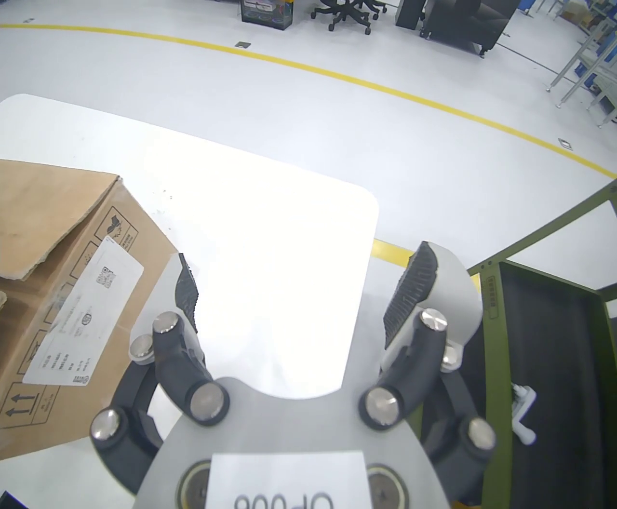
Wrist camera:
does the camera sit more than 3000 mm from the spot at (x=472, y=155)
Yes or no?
No
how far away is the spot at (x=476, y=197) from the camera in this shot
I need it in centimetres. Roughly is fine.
About 138 cm
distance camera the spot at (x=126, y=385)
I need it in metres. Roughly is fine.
About 0.08 m
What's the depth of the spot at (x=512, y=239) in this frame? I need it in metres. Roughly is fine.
About 1.26 m
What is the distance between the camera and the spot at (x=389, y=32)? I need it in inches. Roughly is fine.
About 95 in
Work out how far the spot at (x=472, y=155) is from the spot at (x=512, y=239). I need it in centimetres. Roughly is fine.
About 67 cm
